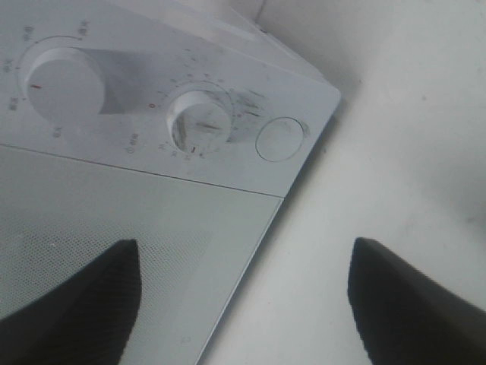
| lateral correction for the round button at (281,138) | right |
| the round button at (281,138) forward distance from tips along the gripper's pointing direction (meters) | 0.151 |
